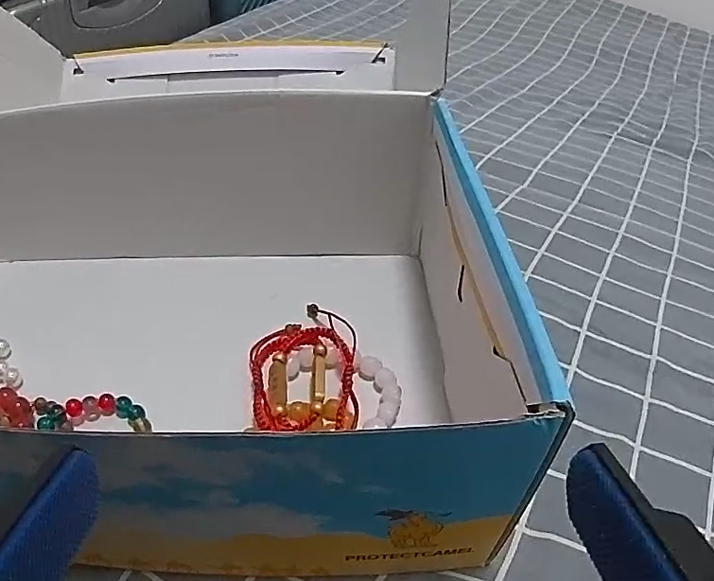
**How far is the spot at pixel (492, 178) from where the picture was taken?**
approximately 522 mm

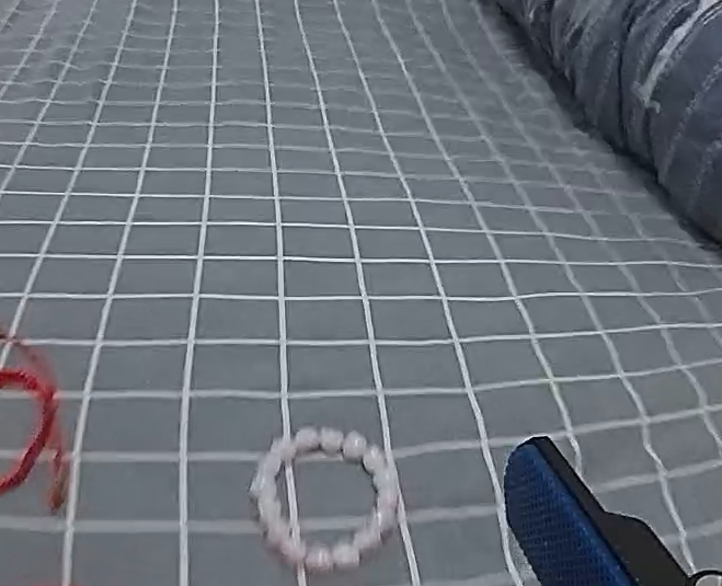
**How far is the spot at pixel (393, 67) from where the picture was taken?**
approximately 680 mm

